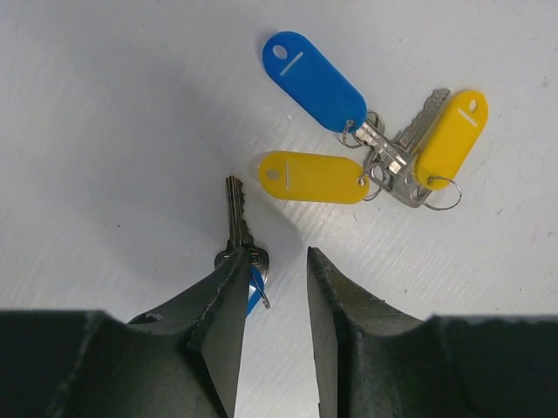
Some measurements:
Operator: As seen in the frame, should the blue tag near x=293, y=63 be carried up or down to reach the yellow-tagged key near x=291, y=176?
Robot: down
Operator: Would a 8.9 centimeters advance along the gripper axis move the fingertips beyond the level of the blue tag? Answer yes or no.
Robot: yes
